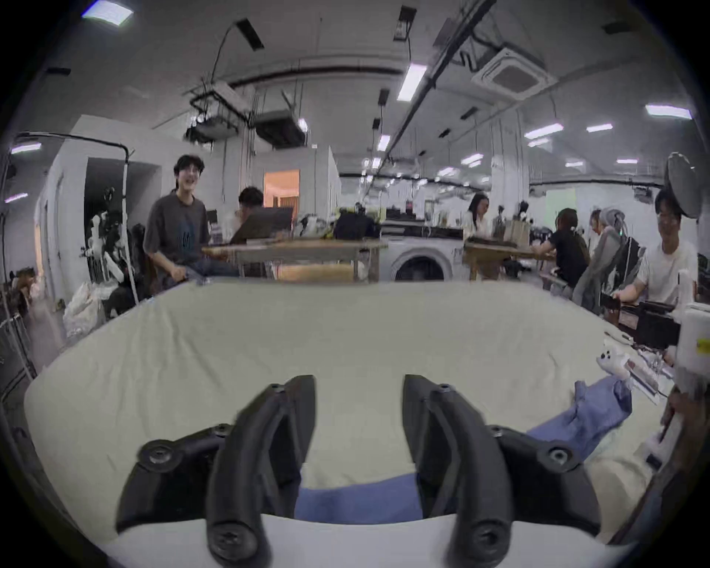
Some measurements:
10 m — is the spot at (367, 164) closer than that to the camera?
Yes
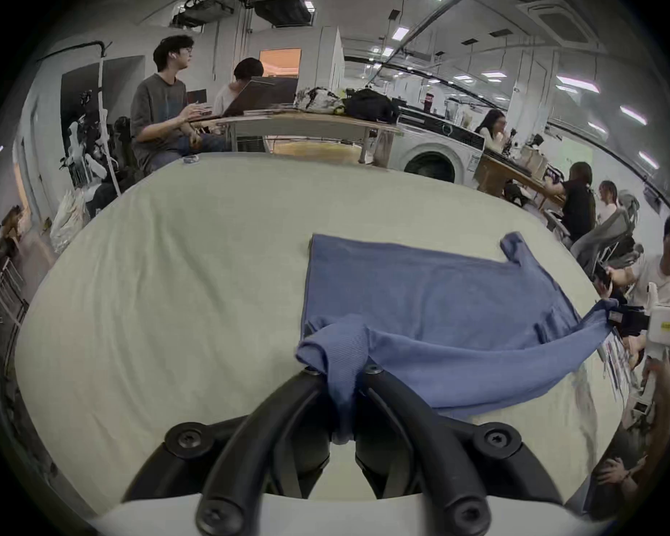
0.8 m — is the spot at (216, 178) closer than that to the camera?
Yes
